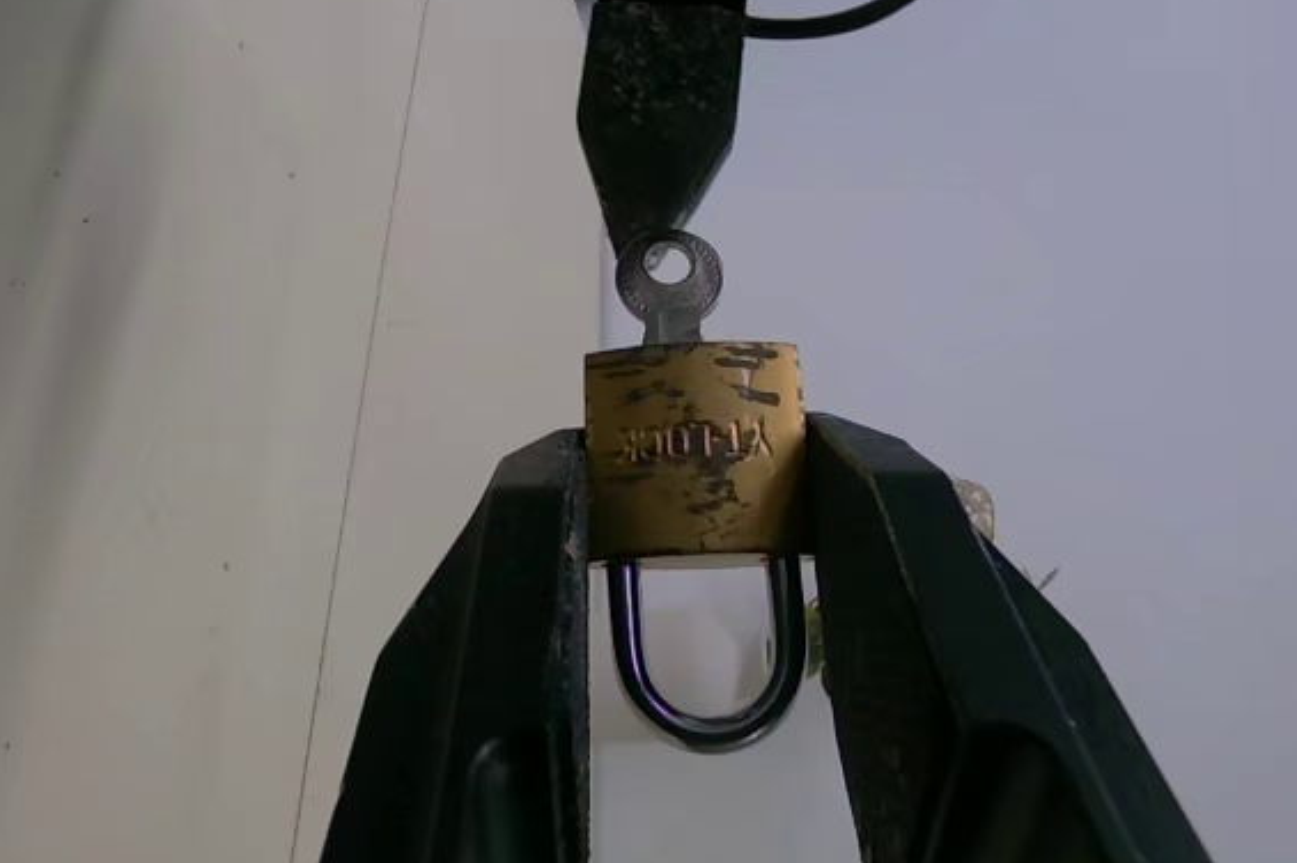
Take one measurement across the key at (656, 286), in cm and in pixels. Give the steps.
Actual size ≈ 1.3 cm
Endpoints: (618, 286), (721, 286)
Size in pixels = 721 - 618 = 103 px
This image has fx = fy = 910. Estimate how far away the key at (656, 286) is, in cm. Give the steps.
Distance = focal length * actual size / size in pixels = 910 * 1.3 / 103 = 11.5 cm
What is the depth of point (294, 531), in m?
0.294
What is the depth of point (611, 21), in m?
0.138
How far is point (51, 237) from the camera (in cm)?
21.0
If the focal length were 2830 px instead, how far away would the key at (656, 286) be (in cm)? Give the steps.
Distance = focal length * actual size / size in pixels = 2830 * 1.3 / 103 = 35.7 cm
